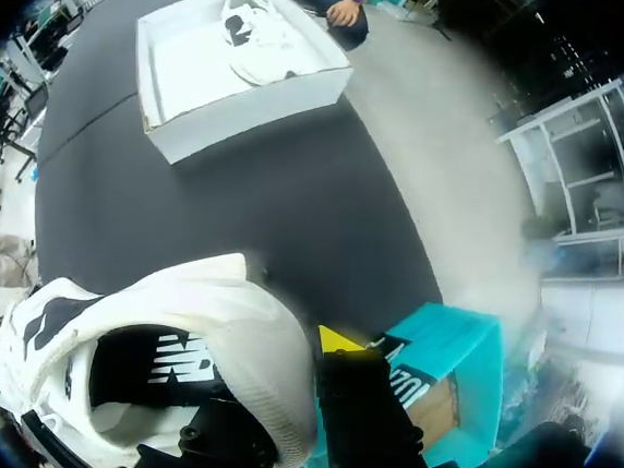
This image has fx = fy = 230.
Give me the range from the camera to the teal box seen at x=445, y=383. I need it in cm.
Roughly 33.8 cm.
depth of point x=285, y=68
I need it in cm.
Roughly 29.9 cm.
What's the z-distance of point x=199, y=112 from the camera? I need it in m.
Roughly 0.221 m.
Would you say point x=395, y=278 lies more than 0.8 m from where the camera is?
No.
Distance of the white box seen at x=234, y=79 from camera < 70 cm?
Yes.
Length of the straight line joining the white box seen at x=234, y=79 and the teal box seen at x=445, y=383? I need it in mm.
Roughly 711 mm.
